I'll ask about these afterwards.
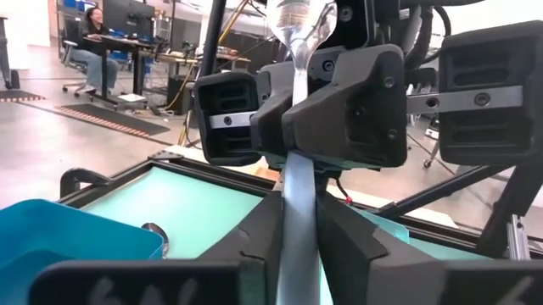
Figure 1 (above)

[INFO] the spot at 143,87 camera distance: 429.5cm
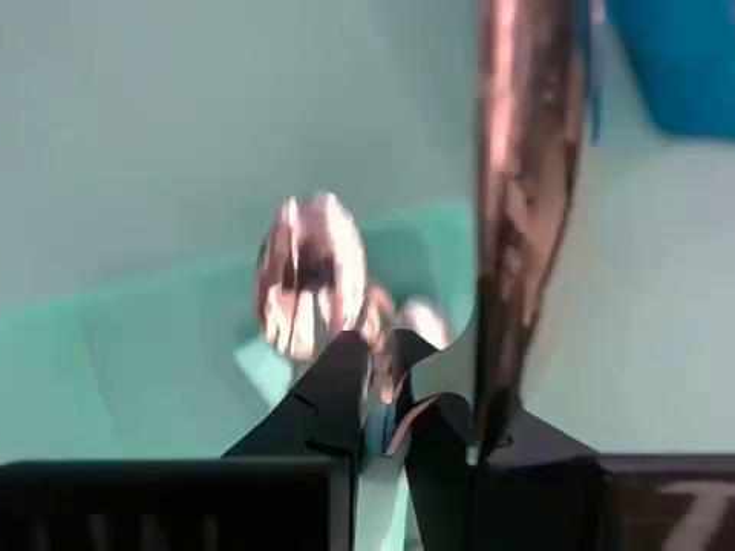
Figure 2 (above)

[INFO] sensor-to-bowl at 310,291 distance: 16.3cm
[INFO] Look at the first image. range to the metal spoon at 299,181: 10.1cm
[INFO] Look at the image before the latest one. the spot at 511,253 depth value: 49.4cm
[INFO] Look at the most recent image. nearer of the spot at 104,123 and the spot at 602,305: the spot at 104,123
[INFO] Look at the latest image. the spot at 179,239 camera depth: 22.6cm
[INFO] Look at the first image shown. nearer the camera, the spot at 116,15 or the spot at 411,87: the spot at 411,87
